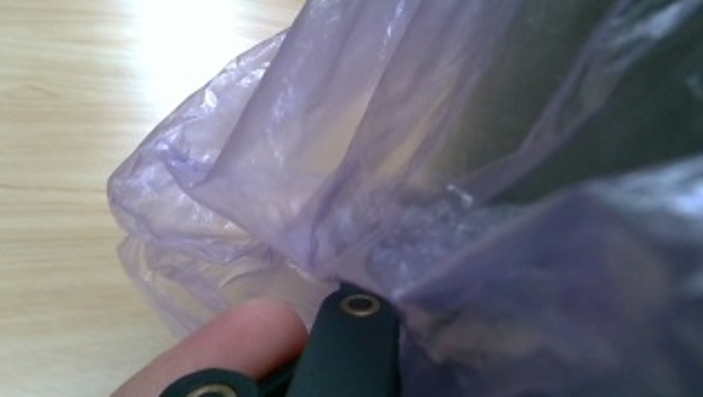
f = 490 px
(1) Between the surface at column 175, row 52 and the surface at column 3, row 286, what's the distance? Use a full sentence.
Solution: The vector from the surface at column 175, row 52 to the surface at column 3, row 286 has a length of 7.0 in.
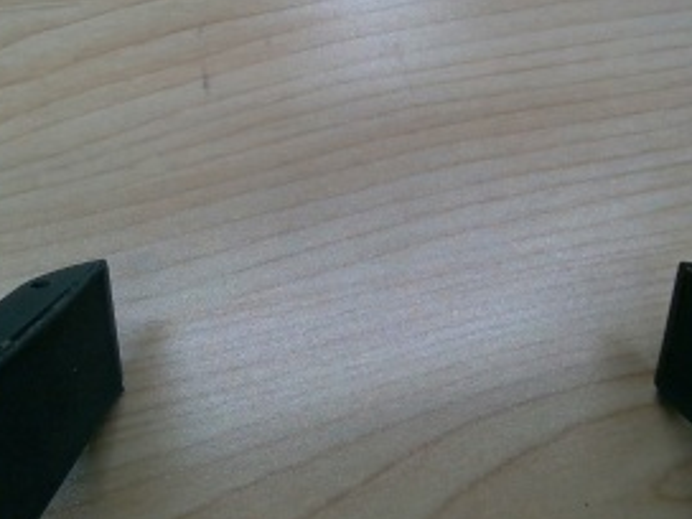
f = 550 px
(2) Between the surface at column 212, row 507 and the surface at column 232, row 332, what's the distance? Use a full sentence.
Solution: The vector from the surface at column 212, row 507 to the surface at column 232, row 332 has a length of 1.2 in.
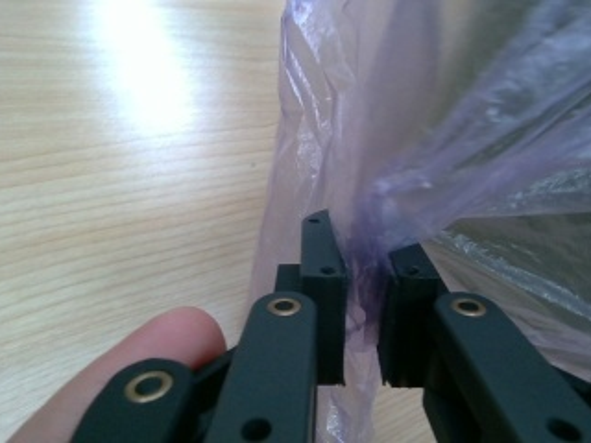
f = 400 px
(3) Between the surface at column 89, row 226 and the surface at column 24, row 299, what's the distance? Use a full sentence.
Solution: The vector from the surface at column 89, row 226 to the surface at column 24, row 299 has a length of 1.4 in.
